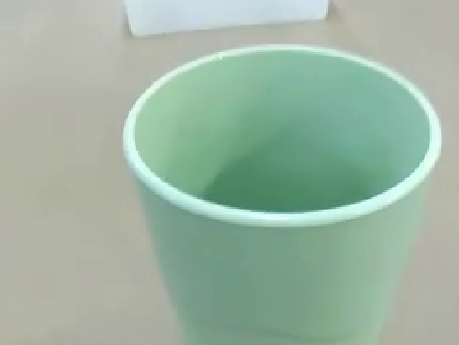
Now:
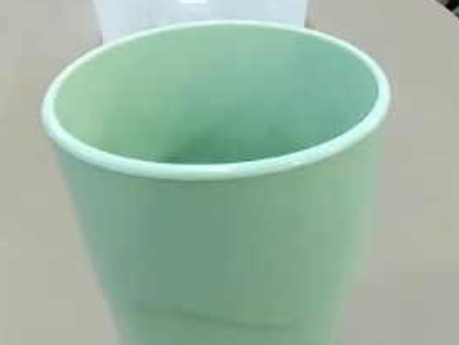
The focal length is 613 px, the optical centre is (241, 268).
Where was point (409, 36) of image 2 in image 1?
[429, 16]
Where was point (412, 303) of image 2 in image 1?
[437, 292]
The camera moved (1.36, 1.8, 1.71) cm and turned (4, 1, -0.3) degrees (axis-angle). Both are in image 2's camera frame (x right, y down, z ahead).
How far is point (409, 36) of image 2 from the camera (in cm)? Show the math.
Match in image 1: (429, 16)
Lens distortion: too large to triangulate
Estimated depth ~ 57.9 cm
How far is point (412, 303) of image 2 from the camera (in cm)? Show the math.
Match in image 1: (437, 292)
Lens distortion: too large to triangulate
Estimated depth ~ 30.7 cm
